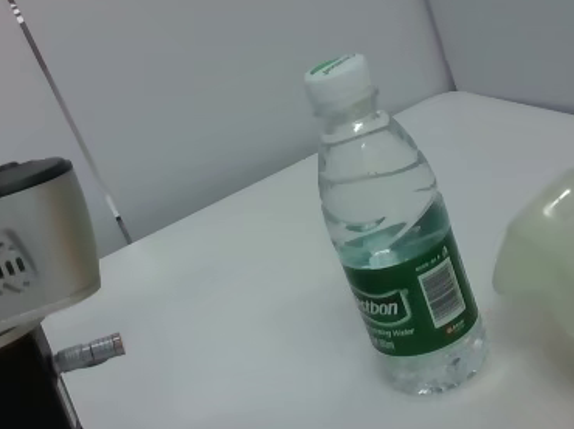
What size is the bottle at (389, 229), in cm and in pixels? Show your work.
Physical span: about 18.2 cm
Edges: (333, 59), (443, 390)
Span in the image = sqrt((443 - 333)^2 + (390 - 59)^2) = 349 px
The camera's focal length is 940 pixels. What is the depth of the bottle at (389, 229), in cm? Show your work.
Depth = focal length * physical span / span in the image = 940 * 18.2 / 349 = 49.0 cm
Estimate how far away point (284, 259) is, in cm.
71.5
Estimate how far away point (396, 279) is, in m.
0.461
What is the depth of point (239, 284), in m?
0.703
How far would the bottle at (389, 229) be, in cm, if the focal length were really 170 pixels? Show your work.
Depth = focal length * physical span / span in the image = 170 * 18.2 / 349 = 8.9 cm
